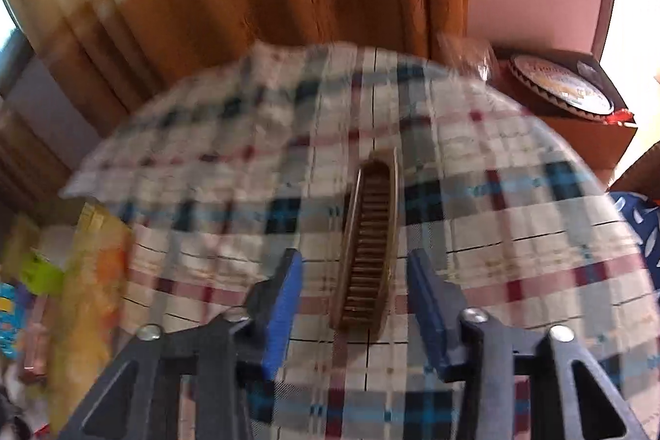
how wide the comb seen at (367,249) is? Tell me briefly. Best guess: 1.0 in.
